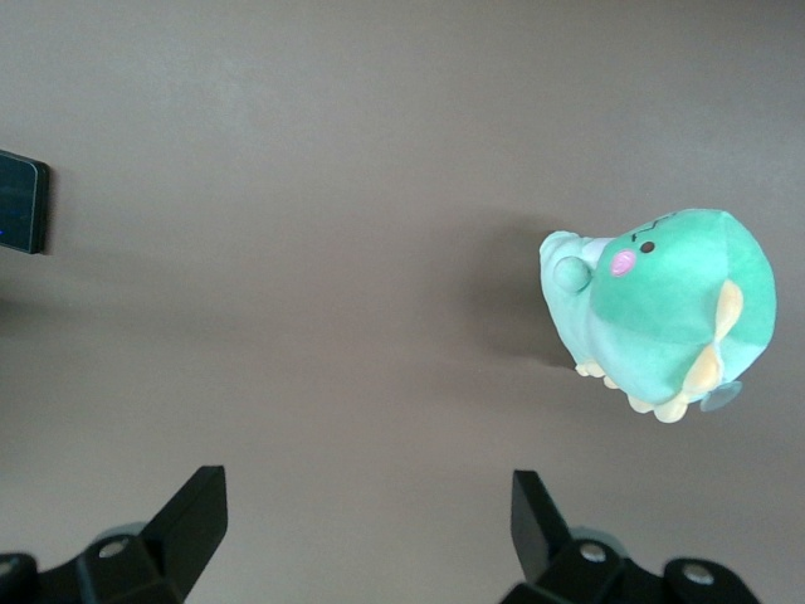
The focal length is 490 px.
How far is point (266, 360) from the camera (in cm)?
48.1
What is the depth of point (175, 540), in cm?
11.6
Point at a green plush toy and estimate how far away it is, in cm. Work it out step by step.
Location: (663, 308)
Edges: (647, 223), (680, 417)
Size in the image = √((680 − 647)² + (417 − 223)²) = 197 px
True size ≈ 12.2 cm
Distance from the camera = focal length × true size / size in the image = 490 × 12.2 / 197 = 30.3 cm
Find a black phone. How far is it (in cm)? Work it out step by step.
Location: (23, 176)
Edges: (24, 157), (24, 251)
Size in the image = 251 − 157 = 94 px
True size ≈ 8.4 cm
Distance from the camera = focal length × true size / size in the image = 490 × 8.4 / 94 = 43.8 cm
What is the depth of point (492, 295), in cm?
45.7
